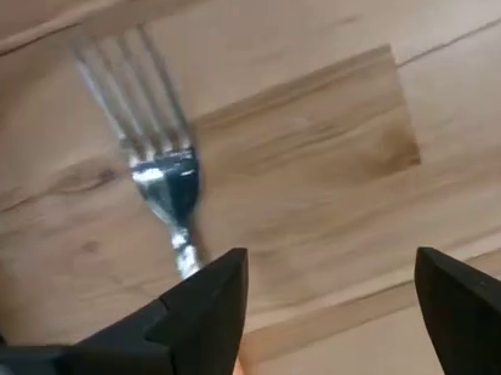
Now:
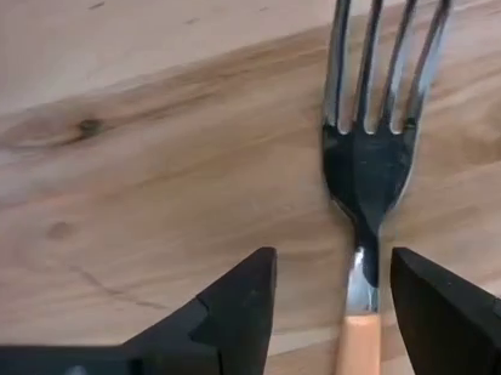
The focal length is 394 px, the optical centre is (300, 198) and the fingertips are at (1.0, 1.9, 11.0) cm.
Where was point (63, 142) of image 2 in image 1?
[93, 186]
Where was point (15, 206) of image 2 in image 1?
[63, 231]
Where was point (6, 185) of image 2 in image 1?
[58, 217]
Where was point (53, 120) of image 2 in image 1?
[85, 173]
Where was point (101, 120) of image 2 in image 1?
[113, 170]
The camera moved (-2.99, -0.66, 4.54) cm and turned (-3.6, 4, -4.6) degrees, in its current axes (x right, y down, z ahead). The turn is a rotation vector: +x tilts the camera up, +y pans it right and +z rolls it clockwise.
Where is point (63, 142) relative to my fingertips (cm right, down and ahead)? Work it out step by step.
Same point in image 1: (93, 186)
Lens distortion: small
Corrected for the turn = (93, 186) rotated by (3.6, -4, 4.6) degrees = (58, 142)
Shift in x = 58 - 63 = -5 px, too small to triangulate
Depth by eye: about 9.5 cm
Right of the camera = (x - centre x) * depth / focal length = (63 - 300) * 9.5 / 394 = -5.7 cm
Down from the camera = (y - centre y) * depth / focal length = (142 - 198) * 9.5 / 394 = -1.4 cm
Offset = (right, down, depth) - fingertips = (-5.7, -1.4, 9.5) - (1.0, 1.9, 11.0) = (-6.7, -3.3, -1.5) cm
Between the fingers? no
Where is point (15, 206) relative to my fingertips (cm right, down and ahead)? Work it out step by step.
Same point in image 1: (63, 231)
Lens distortion: small
Corrected for the turn = (63, 231) rotated by (3.6, -4, 4.6) degrees = (23, 186)
Shift in y = 186 - 206 = -20 px
Pixels from centre = 186 - 198 = -12 px
Depth = (focal length * move down - pixels from centre * move ahead) / shift = (394 * (-0.66) - (-12) * 4.54) / (-20) = (-260.04 - (-54.48)) / (-20) = -205.56 / (-20) = 10.3 cm
Right of the camera = (x - centre x) * depth / focal length = (15 - 300) * 10.3 / 394 = -7.5 cm
Down from the camera = (y - centre y) * depth / focal length = (206 - 198) * 10.3 / 394 = 0.2 cm
Offset = (right, down, depth) - fingertips = (-7.5, 0.2, 10.3) - (1.0, 1.9, 11.0) = (-8.5, -1.7, -0.7) cm
Between the fingers? no
